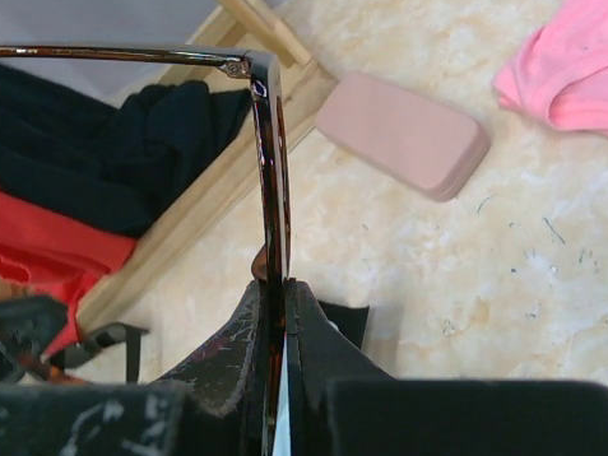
**20 centimetres — is the point at x=386, y=320 closer than that to the camera? (yes/no)**
no

**How distant is the point at x=108, y=116 from the point at x=386, y=320? No need to be exact. Say it as you would aloud.**
fifty centimetres

**The point at x=138, y=111 further away than the point at x=315, y=214? (yes/no)**
yes

**Looking at this photo, what's the depth of the point at x=108, y=116? No need to be exact. Say it as you would aloud.**
sixty-nine centimetres

**How far off is the point at x=315, y=214 from the point at x=80, y=196? No need to be exact. Say it as you would aloud.**
twenty-two centimetres

**I'm wondering how far the point at x=100, y=82 is from the point at x=138, y=111. No need to be exact. Say it as you would aloud.**
twenty-six centimetres

**the depth at the point at x=440, y=61? No need to be exact. Say it as you would aloud.**
forty-six centimetres

**Looking at this photo, what's the depth of the point at x=80, y=196? No need to be exact. Say it as you would aloud.**
forty-six centimetres

